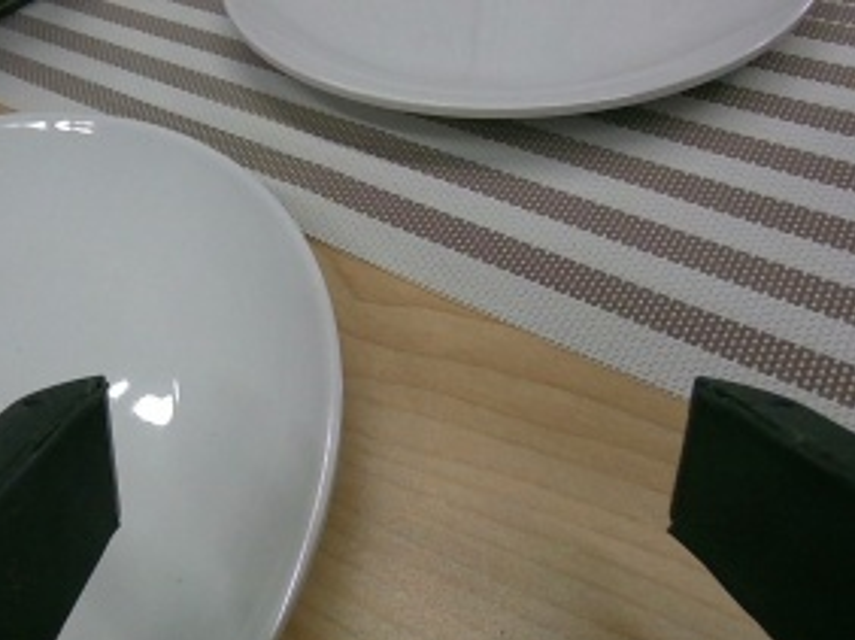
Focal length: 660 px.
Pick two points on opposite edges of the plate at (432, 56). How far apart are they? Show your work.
Actual size: about 13.6 cm
Edges: (268, 59), (750, 59)
Apparent size = 750 - 268 = 482 px
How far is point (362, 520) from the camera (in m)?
0.135
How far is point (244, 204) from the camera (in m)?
0.160
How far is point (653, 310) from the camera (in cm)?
15.6
